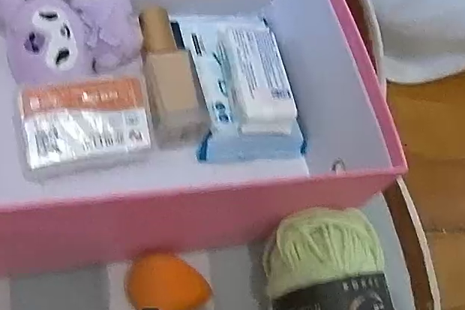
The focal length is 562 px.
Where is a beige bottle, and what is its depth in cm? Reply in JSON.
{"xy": [172, 80], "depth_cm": 37.6}
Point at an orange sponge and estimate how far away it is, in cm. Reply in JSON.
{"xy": [168, 290], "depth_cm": 31.8}
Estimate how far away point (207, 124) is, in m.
0.380
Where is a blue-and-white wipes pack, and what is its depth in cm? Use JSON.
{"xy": [250, 88], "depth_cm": 38.7}
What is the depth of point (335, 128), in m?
0.381
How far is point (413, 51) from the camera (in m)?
0.479
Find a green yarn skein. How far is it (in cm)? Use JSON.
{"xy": [329, 305], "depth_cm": 31.0}
